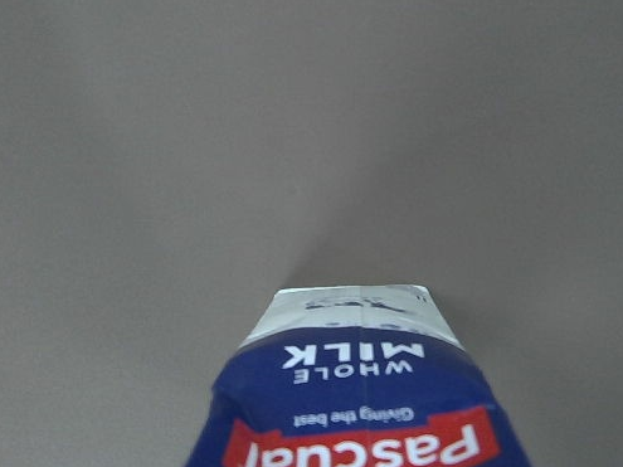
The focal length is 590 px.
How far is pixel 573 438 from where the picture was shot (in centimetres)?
28.3

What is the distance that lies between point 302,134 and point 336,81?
0.097 ft

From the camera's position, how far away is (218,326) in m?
0.292

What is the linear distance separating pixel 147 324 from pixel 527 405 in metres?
0.193

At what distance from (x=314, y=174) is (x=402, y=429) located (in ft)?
0.571

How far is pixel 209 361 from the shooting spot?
29.3cm

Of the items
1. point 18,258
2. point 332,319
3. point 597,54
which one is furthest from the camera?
point 18,258

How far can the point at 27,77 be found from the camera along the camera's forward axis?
290mm

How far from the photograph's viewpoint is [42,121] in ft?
0.954

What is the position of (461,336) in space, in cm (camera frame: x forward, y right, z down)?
(28.4, 7.4, 5.1)

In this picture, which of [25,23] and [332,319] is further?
[25,23]

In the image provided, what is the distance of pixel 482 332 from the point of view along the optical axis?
283 mm

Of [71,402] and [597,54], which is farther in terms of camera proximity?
[71,402]

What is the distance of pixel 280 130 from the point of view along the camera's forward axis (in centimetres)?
28.3

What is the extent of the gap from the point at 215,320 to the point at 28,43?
0.527ft

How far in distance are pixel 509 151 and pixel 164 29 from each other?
0.174 metres

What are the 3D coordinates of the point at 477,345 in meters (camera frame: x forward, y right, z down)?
(0.284, 0.082, 0.055)

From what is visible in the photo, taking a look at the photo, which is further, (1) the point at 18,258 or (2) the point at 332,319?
(1) the point at 18,258

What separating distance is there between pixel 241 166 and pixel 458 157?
0.344ft

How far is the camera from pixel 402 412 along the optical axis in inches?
5.14

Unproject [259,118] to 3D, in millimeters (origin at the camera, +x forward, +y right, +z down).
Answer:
(284, -25, -55)

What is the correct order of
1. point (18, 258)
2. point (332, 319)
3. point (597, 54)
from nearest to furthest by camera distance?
point (332, 319) < point (597, 54) < point (18, 258)

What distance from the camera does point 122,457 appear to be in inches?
11.77
